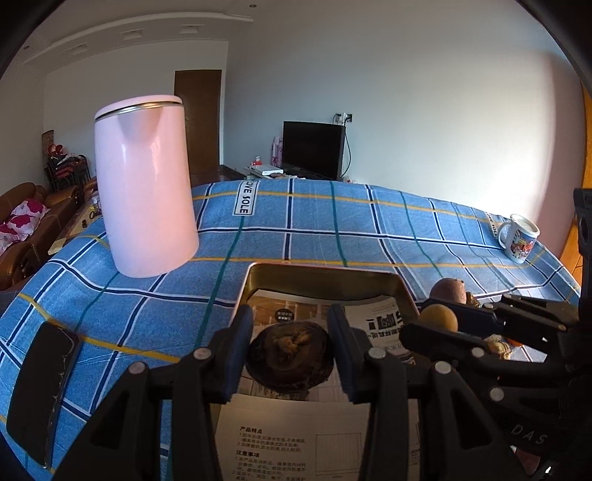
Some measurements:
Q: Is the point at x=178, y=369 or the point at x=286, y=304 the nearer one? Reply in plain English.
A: When the point at x=178, y=369 and the point at x=286, y=304 are compared by distance to the camera, the closer is the point at x=178, y=369.
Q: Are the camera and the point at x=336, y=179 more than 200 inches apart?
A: No
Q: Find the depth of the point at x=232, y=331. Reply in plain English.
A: The range from the camera to the point at x=232, y=331 is 3.7 inches.
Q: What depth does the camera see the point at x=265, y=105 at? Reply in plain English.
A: The depth of the point at x=265, y=105 is 94.0 inches.
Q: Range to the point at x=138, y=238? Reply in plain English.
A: The depth at the point at x=138, y=238 is 8.8 inches.
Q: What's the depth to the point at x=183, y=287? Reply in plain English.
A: The depth of the point at x=183, y=287 is 9.4 inches.
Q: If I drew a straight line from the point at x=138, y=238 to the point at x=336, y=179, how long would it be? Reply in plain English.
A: The straight-line distance between the point at x=138, y=238 and the point at x=336, y=179 is 61.4 inches.
